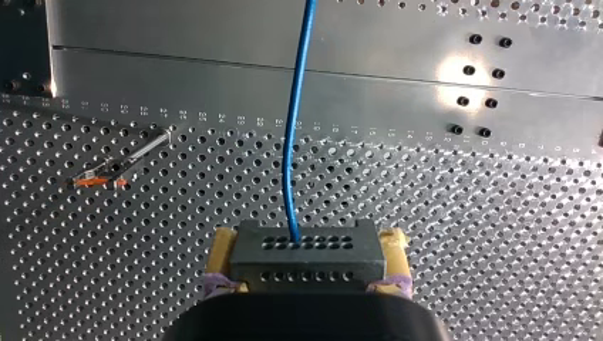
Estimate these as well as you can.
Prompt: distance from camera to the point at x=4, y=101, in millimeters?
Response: 435 millimeters.

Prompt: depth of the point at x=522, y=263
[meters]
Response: 0.504 meters.

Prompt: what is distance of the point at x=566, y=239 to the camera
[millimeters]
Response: 497 millimeters.

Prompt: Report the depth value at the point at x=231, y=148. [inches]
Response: 17.9 inches.

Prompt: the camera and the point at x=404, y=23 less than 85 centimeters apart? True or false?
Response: True.

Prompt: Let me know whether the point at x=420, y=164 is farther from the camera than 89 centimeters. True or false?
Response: False.

